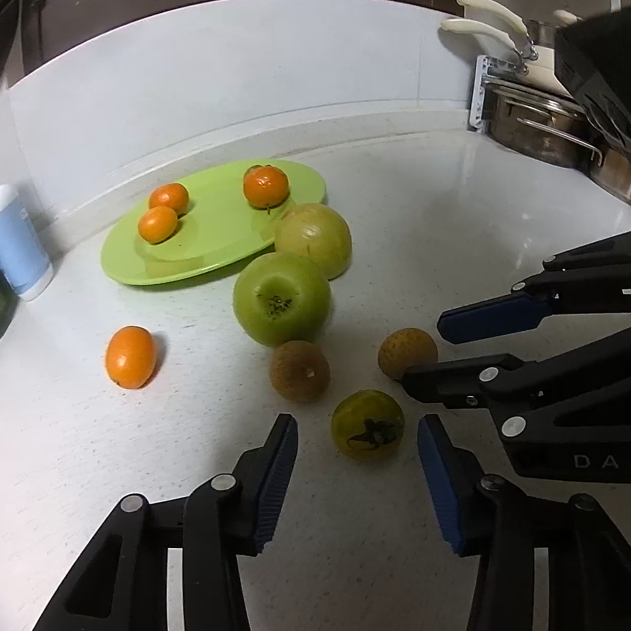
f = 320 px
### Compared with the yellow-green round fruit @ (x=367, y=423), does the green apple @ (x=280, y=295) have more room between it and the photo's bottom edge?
yes

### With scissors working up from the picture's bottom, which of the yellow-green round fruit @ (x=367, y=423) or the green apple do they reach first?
the yellow-green round fruit

